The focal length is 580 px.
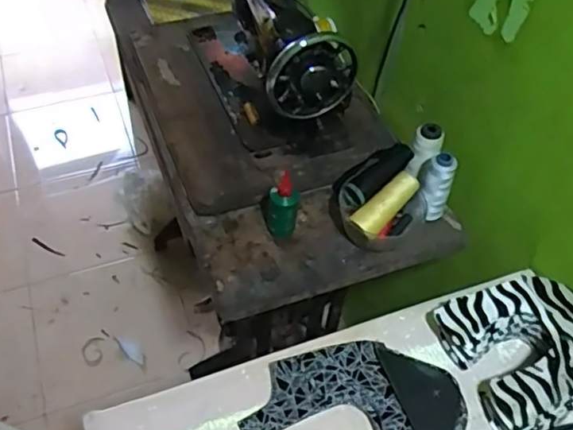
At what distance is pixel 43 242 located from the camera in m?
1.68

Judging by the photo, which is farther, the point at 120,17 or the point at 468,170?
the point at 120,17

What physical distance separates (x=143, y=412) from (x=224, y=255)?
24.4 cm

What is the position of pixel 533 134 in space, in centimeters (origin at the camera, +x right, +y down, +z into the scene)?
(32.5, -10.6, 79.2)

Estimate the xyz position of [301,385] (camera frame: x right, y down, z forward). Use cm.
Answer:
(1.7, 19.5, 67.4)

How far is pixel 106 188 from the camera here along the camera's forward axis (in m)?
1.83

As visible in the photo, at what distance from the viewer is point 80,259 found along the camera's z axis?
5.478 feet

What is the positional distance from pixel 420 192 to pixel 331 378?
316mm

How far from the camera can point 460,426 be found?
2.117 feet

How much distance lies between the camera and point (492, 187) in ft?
2.92

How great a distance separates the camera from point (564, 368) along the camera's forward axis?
2.199ft

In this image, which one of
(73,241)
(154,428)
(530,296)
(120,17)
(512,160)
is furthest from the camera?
(73,241)

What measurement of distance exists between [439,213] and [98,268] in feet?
3.64

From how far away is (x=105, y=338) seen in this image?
1525 millimetres

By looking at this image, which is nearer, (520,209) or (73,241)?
(520,209)

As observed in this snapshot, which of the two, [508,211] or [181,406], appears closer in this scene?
[181,406]

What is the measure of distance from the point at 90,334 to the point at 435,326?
41.91 inches

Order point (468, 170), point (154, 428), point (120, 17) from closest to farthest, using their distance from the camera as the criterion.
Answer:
point (154, 428) → point (468, 170) → point (120, 17)

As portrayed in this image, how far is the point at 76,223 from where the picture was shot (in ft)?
5.81

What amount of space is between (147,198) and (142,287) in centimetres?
25.4

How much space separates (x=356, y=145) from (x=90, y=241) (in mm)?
1039

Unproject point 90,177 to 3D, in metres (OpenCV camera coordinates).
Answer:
(-0.649, -0.123, 1.881)

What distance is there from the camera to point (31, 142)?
6.686ft
